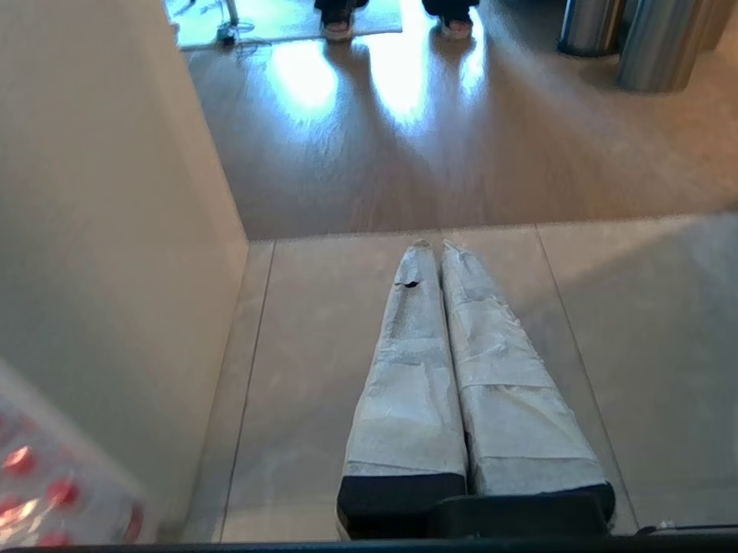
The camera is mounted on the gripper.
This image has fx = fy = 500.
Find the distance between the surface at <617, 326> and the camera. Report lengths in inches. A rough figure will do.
~37 in
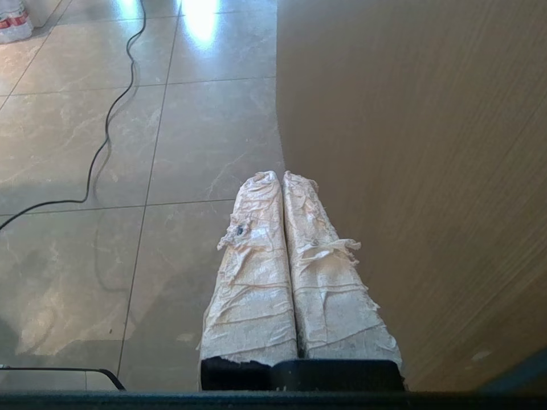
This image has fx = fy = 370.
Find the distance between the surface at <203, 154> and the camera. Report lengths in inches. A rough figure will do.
~44 in
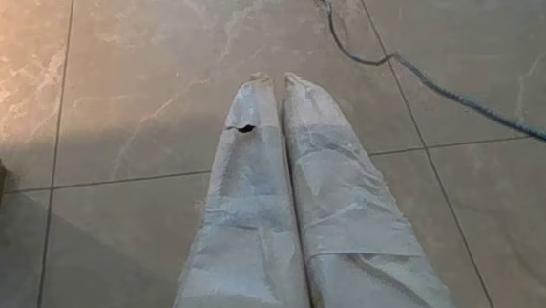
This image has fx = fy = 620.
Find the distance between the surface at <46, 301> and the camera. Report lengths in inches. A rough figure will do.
~33 in
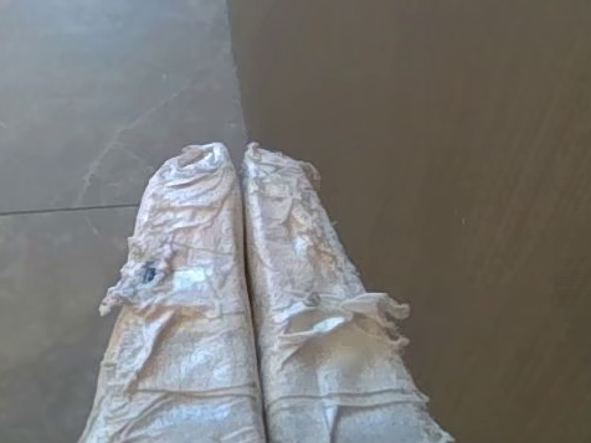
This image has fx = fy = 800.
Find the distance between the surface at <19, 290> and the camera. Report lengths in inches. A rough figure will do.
~35 in
